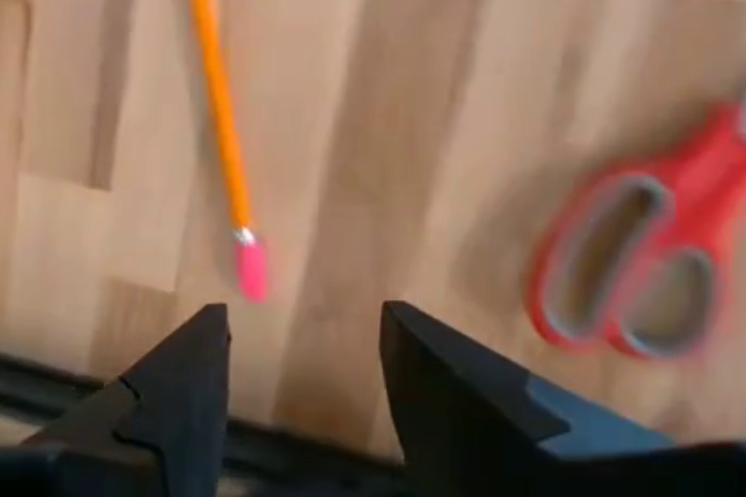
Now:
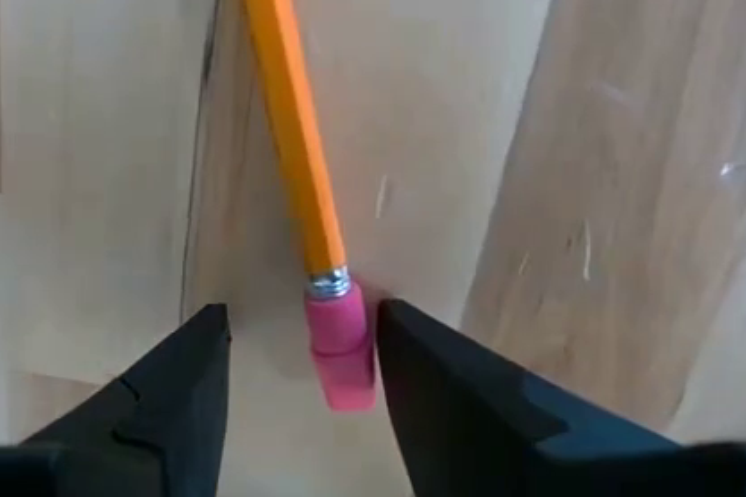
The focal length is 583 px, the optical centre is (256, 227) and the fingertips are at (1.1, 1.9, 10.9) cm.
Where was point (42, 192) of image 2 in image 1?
[128, 190]
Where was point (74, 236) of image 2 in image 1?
[139, 212]
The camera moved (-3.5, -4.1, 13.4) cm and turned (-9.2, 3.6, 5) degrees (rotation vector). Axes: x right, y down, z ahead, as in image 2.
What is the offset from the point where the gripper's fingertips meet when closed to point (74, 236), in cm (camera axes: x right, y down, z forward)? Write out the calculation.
Same point in image 1: (139, 212)
Lens distortion: small
Corrected for the turn = (139, 212) rotated by (9.2, -3.6, -5) degrees = (93, 129)
Disparity in y = 129 - 236 = -107 px
Pixels from centre = 129 - 227 = -98 px
Depth = (focal length * move down - pixels from centre * move ahead) / disparity = (583 * (-4.1) - (-98) * 13.4) / (-107) = (-2390.3 - (-1313.2)) / (-107) = -1077.1 / (-107) = 10.1 cm
Right of the camera = (x - centre x) * depth / focal length = (74 - 256) * 10.1 / 583 = -3.2 cm
Down from the camera = (y - centre y) * depth / focal length = (236 - 227) * 10.1 / 583 = 0.2 cm
Offset = (right, down, depth) - fingertips = (-3.2, 0.2, 10.1) - (1.1, 1.9, 10.9) = (-4.3, -1.7, -0.8) cm
Between the fingers? no
